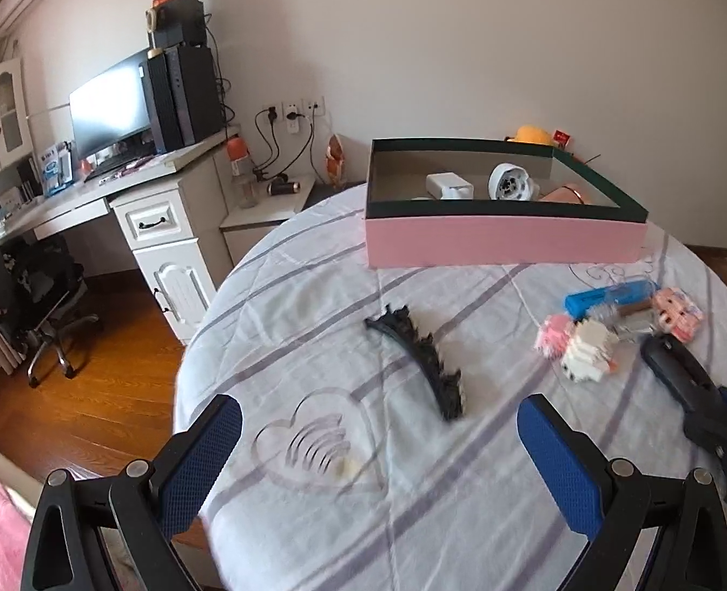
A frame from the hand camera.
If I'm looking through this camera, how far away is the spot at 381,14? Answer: About 36.6 in.
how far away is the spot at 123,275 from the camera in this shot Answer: About 66.5 in.
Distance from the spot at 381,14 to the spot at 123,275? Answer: About 77.4 in.
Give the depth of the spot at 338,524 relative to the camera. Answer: About 4.8 in.
